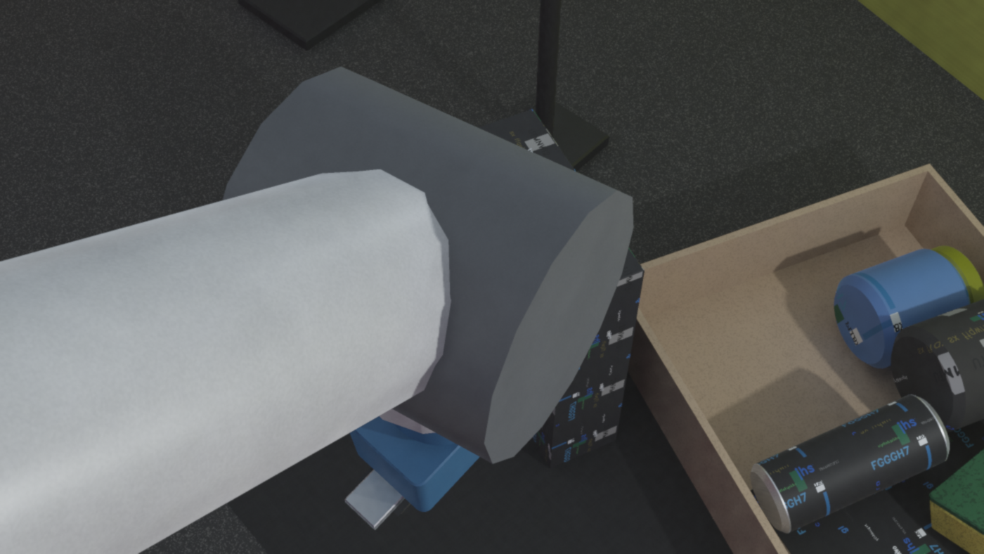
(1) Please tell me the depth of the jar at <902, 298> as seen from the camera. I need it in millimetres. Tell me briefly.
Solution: From where the picture was taken, the jar at <902, 298> is about 942 millimetres away.
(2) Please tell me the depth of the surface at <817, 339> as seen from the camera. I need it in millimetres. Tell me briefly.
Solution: From where the picture was taken, the surface at <817, 339> is about 1011 millimetres away.
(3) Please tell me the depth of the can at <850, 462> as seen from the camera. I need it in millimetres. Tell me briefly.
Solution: From where the picture was taken, the can at <850, 462> is about 853 millimetres away.
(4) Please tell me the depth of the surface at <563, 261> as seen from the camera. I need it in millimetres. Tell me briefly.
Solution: From where the picture was taken, the surface at <563, 261> is about 299 millimetres away.
